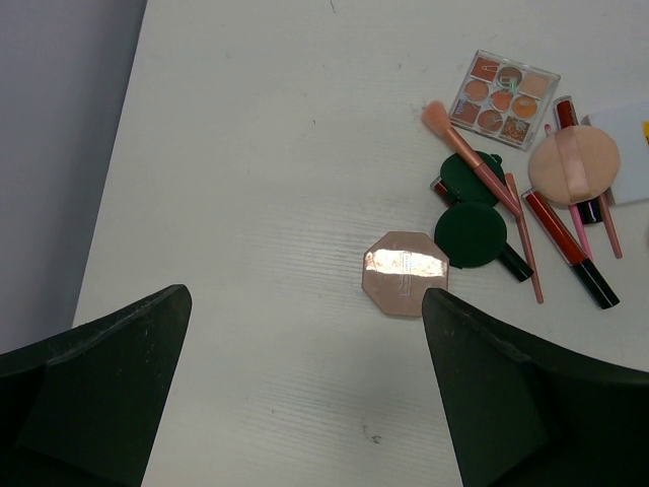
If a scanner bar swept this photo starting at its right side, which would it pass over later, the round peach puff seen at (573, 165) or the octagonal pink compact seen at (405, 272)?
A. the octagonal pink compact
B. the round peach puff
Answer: A. the octagonal pink compact
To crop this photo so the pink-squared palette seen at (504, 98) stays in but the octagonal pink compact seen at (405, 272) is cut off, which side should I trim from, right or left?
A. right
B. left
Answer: B. left
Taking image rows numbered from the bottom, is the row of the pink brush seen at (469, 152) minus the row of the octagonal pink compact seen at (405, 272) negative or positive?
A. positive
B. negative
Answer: A. positive
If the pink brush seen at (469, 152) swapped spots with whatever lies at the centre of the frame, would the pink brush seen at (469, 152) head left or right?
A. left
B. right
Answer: A. left
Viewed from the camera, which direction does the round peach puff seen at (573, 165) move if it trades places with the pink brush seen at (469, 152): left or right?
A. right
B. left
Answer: B. left
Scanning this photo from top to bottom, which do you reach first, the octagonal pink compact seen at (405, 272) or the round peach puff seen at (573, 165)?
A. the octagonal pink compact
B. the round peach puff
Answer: B. the round peach puff
